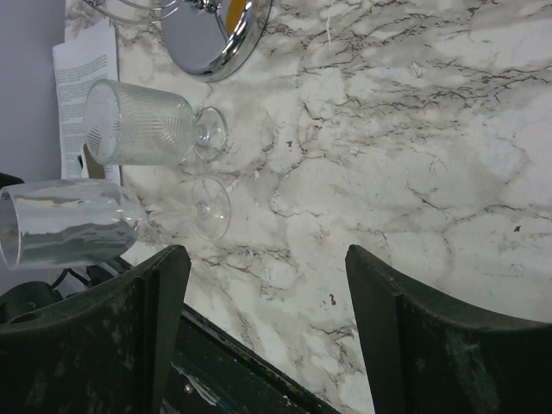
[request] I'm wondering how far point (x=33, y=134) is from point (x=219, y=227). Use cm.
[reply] 48.9cm
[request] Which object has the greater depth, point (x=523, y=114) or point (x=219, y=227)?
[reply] point (x=219, y=227)
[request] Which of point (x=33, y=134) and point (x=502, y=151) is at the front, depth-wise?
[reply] point (x=502, y=151)
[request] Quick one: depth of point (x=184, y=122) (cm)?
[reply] 29.6cm
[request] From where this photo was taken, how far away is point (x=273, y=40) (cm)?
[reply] 29.6cm
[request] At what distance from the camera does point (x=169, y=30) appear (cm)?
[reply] 35.4cm
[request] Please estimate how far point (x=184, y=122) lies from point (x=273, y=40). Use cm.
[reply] 10.7cm
